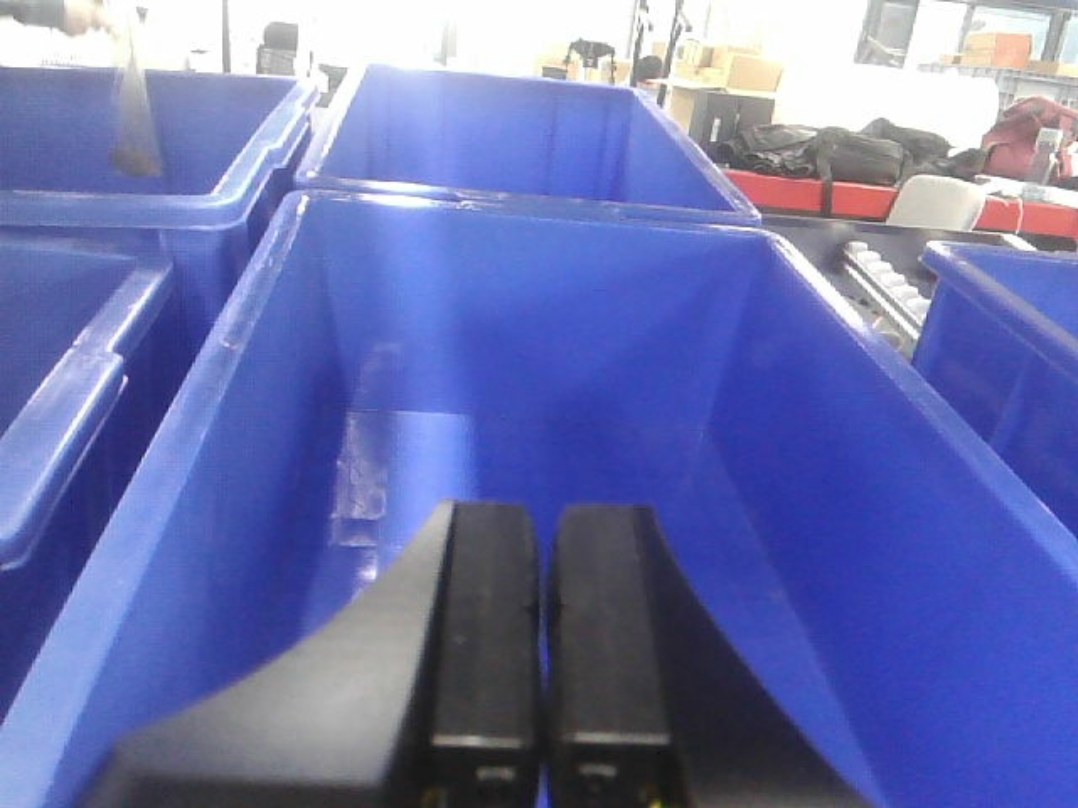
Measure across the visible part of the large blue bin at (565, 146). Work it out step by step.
Real size ≈ 34.1 cm
Endpoints: (327, 124), (709, 160)
Apparent size = √((709 − 327)² + (160 − 124)²) = 384 px
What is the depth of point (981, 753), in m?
0.339
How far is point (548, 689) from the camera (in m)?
0.082
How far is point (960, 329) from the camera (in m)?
0.574
